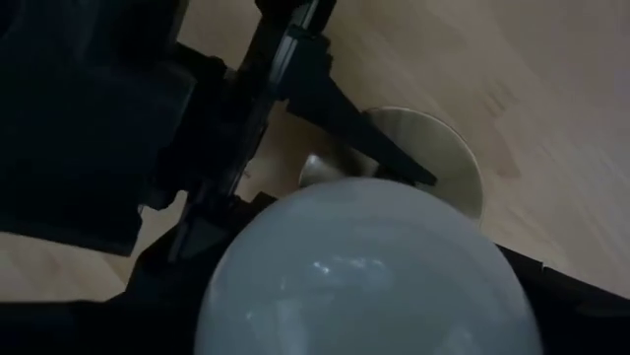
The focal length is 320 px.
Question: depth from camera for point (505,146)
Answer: 17.8 centimeters

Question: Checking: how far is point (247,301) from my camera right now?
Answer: 6.3 centimeters

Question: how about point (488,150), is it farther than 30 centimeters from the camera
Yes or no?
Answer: No

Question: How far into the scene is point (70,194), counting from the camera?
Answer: 8.9 centimeters

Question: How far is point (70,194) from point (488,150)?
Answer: 19.1 centimeters

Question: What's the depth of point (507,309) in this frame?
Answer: 6.3 centimeters

